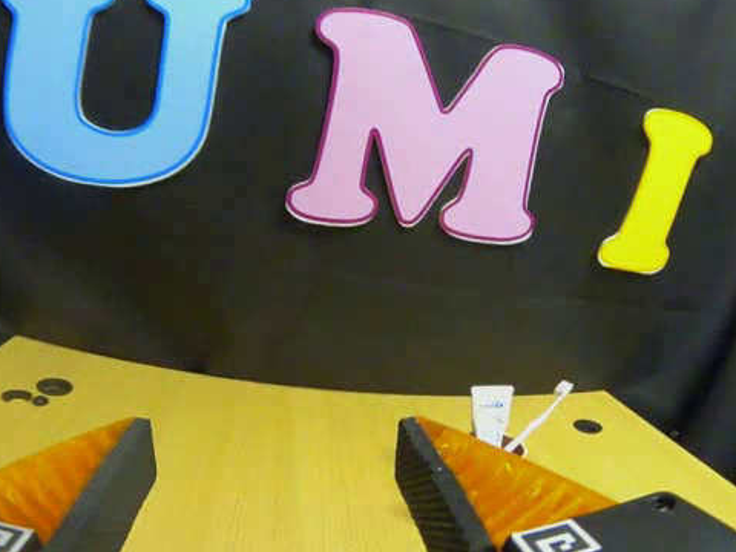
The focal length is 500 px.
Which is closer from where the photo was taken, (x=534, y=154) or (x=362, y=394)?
(x=534, y=154)

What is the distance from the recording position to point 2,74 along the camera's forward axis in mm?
414

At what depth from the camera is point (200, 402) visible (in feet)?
2.21

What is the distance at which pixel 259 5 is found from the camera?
1.525 feet

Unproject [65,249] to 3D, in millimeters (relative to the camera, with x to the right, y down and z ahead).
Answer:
(-392, -29, 553)

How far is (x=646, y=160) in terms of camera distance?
2.148 feet

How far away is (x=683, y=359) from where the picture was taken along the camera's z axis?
87.9cm

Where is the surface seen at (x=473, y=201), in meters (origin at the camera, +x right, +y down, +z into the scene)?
(0.138, -0.105, 0.621)

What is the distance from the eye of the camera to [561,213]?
0.66m

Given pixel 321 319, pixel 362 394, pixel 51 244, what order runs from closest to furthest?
pixel 51 244 < pixel 321 319 < pixel 362 394

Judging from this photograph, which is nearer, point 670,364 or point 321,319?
point 321,319

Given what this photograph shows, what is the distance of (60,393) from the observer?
1.908ft

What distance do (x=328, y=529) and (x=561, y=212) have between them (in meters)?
0.55

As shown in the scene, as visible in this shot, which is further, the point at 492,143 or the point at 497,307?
the point at 497,307

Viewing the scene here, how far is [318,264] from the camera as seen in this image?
0.63 metres

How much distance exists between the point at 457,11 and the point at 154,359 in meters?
0.69

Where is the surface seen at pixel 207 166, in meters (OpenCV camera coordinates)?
(-0.188, -0.145, 0.541)

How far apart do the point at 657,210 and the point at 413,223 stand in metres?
0.42

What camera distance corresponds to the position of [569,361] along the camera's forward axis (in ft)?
2.63

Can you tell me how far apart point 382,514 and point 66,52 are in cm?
72.5

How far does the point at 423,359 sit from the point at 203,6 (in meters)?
0.63

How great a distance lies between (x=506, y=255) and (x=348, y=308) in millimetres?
236

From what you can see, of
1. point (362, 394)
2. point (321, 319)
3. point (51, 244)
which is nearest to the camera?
point (51, 244)
